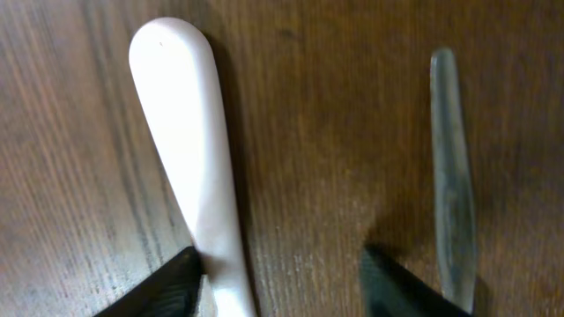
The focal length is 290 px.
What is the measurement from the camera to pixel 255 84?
0.083 m

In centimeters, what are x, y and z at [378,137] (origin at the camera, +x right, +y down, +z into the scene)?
(2.9, -0.7, 8.6)

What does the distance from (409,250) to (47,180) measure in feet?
0.394

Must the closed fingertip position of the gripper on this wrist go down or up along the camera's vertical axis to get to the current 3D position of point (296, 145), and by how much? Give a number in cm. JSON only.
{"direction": "up", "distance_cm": 3.8}

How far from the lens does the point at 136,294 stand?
0.207ft

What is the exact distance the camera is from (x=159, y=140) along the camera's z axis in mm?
84

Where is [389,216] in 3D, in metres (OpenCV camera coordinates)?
(0.034, 0.018, 0.092)

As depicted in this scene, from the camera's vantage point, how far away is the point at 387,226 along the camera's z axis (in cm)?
9.3

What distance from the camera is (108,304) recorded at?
0.101 meters

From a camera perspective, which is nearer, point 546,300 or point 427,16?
point 427,16

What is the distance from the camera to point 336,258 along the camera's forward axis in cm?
9.7

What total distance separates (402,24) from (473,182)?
53mm

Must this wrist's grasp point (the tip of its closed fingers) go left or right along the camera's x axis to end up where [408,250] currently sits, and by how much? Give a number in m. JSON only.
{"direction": "right", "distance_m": 0.043}

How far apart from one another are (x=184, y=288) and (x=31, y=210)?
0.060 metres

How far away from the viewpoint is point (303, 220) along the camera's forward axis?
9.3 centimetres

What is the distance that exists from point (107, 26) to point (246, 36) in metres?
0.039

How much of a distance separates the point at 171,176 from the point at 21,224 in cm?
5.6

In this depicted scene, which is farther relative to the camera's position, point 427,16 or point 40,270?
point 40,270

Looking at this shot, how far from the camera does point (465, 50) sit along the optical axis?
0.080 meters

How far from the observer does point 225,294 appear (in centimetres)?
9.7

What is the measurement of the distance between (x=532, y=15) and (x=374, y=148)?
5.5cm

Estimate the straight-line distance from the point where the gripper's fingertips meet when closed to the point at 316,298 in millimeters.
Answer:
21

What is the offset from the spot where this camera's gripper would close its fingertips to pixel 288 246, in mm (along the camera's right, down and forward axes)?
(3, -4, 0)

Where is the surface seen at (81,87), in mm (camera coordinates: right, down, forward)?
(-59, -21, 83)
